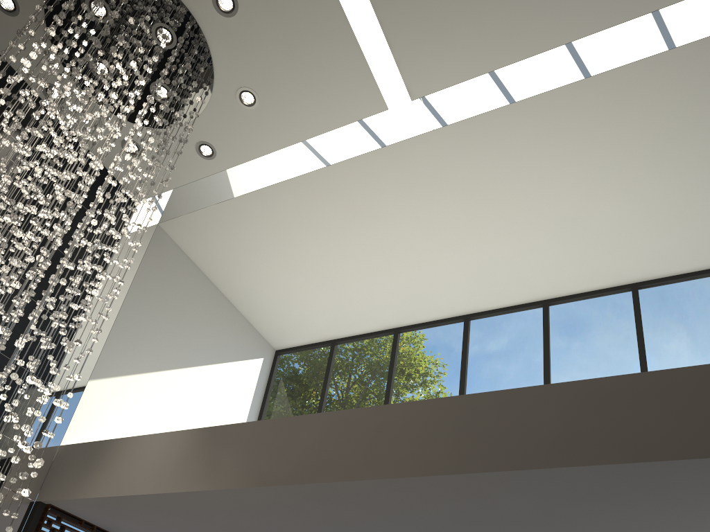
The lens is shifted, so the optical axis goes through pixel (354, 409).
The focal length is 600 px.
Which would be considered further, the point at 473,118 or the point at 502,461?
the point at 473,118

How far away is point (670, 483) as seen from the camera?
2.91m

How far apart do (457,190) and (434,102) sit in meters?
0.87

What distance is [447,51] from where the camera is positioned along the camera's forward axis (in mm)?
4358

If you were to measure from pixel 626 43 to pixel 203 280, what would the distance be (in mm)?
4633

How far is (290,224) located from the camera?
19.8 ft

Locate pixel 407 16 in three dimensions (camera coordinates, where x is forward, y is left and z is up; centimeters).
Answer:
(419, -37, 276)

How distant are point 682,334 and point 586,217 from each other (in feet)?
4.61

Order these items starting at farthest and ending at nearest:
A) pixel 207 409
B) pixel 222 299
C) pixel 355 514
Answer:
pixel 222 299 → pixel 207 409 → pixel 355 514

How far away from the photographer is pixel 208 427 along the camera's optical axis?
4.25 metres

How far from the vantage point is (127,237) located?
4450 millimetres

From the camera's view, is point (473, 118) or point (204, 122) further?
point (204, 122)

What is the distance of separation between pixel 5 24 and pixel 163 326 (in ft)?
8.98

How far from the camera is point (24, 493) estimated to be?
10.2 ft

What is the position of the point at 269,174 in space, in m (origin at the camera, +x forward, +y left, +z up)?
(5.53, 0.79, 2.18)

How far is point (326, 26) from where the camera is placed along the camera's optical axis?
14.2ft

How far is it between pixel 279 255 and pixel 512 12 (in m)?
3.21

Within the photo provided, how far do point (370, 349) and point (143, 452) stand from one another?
11.4 feet

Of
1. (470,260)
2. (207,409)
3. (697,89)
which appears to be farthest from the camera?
(207,409)

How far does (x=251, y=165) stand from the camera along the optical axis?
5.48 meters

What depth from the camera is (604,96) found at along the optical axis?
14.7ft

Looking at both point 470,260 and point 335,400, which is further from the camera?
point 335,400

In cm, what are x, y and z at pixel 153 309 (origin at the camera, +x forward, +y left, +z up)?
(610, 205, 102)
